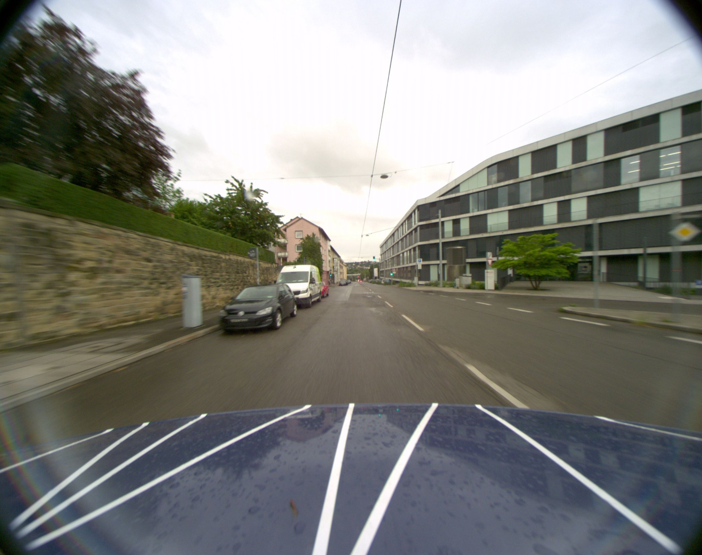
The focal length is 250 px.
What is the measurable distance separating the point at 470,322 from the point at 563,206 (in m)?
32.6

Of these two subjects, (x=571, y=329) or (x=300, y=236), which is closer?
(x=571, y=329)

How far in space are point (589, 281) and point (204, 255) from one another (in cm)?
4241

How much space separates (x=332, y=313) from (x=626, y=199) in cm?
3648

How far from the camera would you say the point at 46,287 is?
6.04 m

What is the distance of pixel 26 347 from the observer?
18.2 ft

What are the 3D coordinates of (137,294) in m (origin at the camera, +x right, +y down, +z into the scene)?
(-7.35, 0.49, 8.42)

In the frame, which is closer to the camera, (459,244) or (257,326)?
(257,326)

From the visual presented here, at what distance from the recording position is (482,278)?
3818 centimetres

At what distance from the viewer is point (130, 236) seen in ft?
28.0

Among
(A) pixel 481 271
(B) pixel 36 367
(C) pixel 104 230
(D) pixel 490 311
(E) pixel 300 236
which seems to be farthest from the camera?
(E) pixel 300 236

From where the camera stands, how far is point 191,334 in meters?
7.48

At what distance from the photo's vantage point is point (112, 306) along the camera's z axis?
7.56 metres

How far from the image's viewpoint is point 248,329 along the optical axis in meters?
7.11

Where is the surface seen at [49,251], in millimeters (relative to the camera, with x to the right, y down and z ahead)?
(-7567, -706, 6163)

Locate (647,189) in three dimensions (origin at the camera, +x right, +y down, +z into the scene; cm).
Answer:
(3144, -968, 2630)

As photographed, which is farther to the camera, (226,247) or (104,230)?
(226,247)

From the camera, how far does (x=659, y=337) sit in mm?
6931

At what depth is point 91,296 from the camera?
698cm

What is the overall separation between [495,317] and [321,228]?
4405 centimetres

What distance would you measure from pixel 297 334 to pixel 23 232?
6803mm

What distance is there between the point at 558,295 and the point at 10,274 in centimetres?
2954

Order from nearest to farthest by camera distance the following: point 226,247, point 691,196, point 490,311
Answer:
point 490,311, point 226,247, point 691,196
